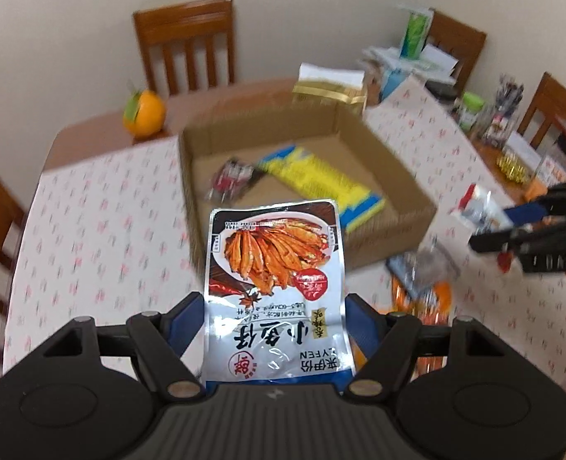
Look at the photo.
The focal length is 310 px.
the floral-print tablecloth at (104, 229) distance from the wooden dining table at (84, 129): 32.6 centimetres
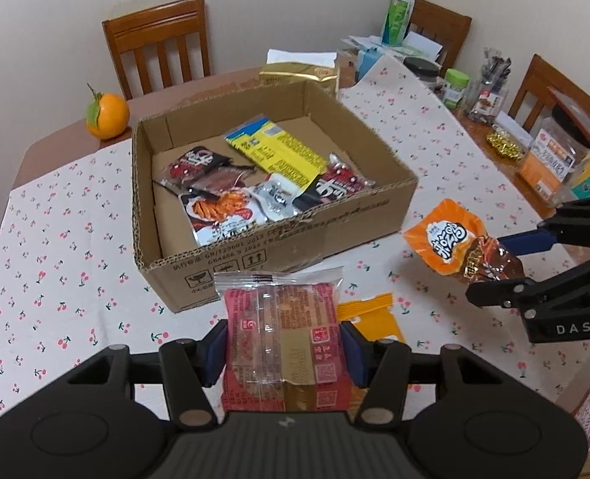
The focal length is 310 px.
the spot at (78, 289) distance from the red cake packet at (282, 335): 27.0 centimetres
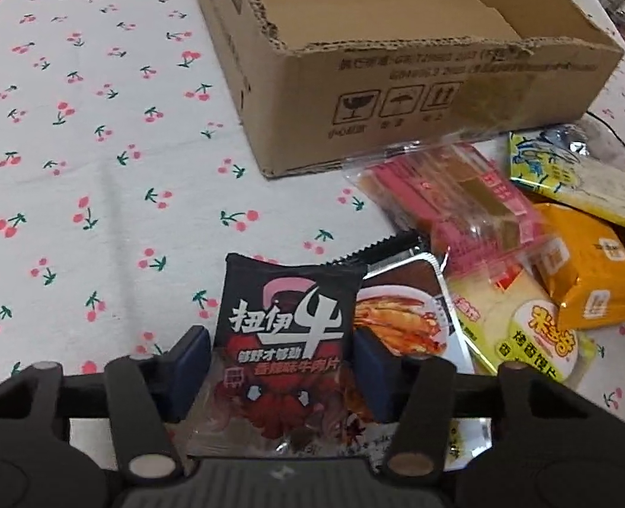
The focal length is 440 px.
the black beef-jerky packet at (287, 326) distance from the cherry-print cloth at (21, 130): 18.6 centimetres
